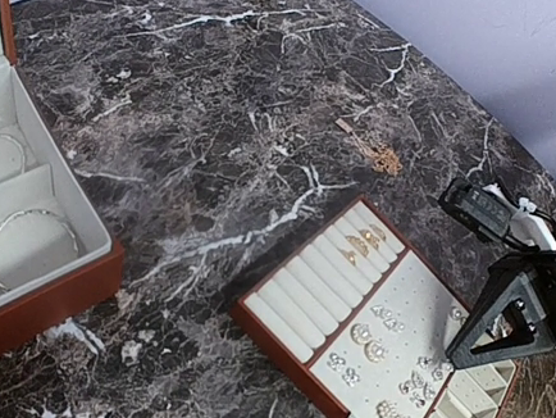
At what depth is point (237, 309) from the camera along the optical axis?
27.8cm

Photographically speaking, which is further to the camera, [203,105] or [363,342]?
[203,105]

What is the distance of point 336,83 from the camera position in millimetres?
495

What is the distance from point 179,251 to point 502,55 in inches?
24.26

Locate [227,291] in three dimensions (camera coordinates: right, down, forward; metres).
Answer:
(-0.035, 0.057, 0.300)

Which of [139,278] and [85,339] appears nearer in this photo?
[85,339]

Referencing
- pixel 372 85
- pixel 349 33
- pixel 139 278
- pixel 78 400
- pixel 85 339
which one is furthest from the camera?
pixel 349 33

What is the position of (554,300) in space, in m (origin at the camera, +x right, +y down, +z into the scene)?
(0.194, 0.061, 0.262)

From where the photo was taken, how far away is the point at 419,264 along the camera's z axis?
0.351 m

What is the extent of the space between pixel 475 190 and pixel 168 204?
0.223 m

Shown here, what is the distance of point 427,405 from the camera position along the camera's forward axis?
0.277 metres

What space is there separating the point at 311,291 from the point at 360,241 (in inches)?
2.59

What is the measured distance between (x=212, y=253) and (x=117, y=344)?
0.096m

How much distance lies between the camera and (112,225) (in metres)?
0.295

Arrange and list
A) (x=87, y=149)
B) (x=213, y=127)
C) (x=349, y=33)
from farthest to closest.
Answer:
(x=349, y=33)
(x=213, y=127)
(x=87, y=149)

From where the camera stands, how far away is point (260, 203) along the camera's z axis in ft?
1.165

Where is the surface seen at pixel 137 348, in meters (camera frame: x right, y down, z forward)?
(-0.087, 0.086, 0.254)

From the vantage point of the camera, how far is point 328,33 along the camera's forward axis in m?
0.563

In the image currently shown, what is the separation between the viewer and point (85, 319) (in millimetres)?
250

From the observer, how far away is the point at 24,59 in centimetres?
35.0

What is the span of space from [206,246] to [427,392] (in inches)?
7.56

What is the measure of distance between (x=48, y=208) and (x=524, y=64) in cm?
69.4

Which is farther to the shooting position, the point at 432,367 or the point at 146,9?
the point at 146,9
